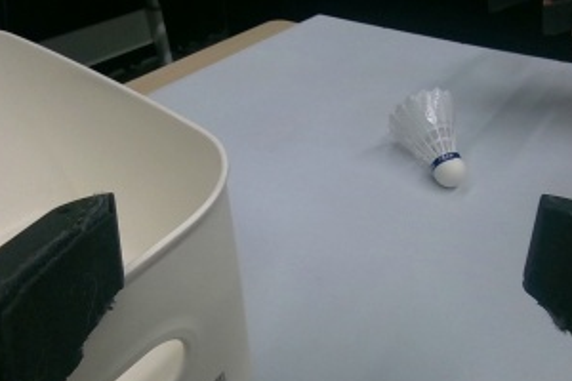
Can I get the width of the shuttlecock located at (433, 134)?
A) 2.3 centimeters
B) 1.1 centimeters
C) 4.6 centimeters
C
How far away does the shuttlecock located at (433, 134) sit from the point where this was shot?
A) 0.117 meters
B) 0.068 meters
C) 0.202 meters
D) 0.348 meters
D
